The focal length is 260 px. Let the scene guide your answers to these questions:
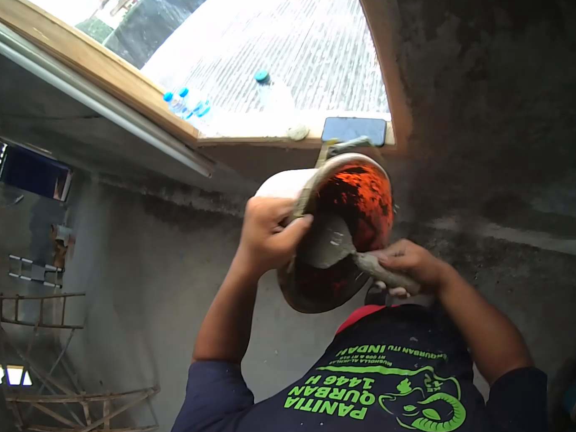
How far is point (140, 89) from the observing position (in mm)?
617

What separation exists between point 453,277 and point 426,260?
0.193 ft

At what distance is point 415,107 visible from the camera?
15.23 inches

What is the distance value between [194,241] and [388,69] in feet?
6.195

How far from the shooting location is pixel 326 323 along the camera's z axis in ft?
4.828

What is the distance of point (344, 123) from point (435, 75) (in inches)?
14.39

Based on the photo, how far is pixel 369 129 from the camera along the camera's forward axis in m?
0.651

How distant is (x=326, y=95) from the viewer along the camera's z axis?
1.740m

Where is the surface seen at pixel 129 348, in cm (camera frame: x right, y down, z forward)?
(-156.3, 134.0, 197.3)

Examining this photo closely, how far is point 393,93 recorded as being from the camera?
376 mm

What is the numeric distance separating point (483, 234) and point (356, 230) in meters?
1.054

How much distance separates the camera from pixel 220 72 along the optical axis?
2362mm

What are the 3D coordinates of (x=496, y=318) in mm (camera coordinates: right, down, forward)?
(349, 170, 299)

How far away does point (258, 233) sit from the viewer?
0.328 metres

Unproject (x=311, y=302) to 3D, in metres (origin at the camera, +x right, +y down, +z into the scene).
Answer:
(0.043, 0.154, 0.443)

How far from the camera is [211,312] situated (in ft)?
1.247
